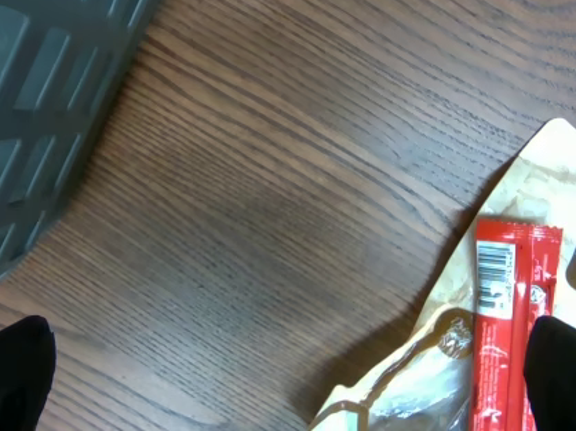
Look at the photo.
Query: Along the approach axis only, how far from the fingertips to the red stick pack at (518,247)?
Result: Something like 0.091 m.
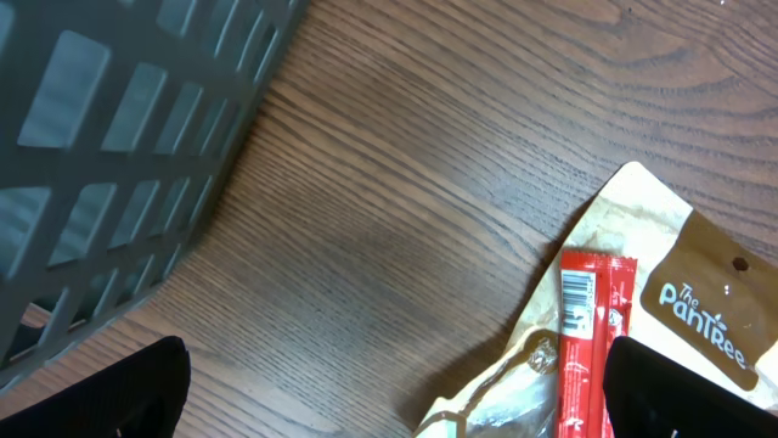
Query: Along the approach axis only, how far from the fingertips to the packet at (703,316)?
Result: Something like 0.085 m.
